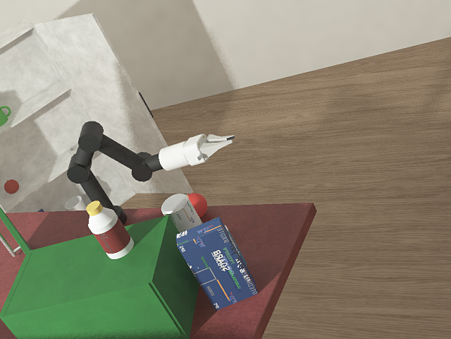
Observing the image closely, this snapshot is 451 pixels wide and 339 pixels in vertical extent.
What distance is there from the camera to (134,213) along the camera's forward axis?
2.00 m

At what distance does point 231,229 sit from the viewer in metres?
1.79

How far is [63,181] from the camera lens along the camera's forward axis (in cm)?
377.3

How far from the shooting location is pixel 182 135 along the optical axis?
4.07 m

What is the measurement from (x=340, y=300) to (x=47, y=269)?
1346 millimetres

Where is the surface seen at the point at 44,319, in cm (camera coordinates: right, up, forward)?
(-36.4, -30.0, 157.3)

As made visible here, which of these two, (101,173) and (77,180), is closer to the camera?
(77,180)

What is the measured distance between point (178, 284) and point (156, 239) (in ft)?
0.34

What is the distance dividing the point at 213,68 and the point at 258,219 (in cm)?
248.9

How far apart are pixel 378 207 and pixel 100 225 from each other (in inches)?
67.22

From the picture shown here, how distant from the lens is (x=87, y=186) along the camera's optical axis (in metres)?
1.91

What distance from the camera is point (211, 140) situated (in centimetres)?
188.3

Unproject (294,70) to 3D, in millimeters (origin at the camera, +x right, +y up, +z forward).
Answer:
(357, 514, 4072)

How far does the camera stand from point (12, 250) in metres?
2.05

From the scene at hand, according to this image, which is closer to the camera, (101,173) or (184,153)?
(184,153)

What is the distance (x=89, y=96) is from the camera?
11.346 feet

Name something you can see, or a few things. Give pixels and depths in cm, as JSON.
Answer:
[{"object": "bottle", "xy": [108, 230], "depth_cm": 153.9}]

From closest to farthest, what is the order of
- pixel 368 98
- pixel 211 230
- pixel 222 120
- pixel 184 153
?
pixel 211 230 < pixel 184 153 < pixel 368 98 < pixel 222 120
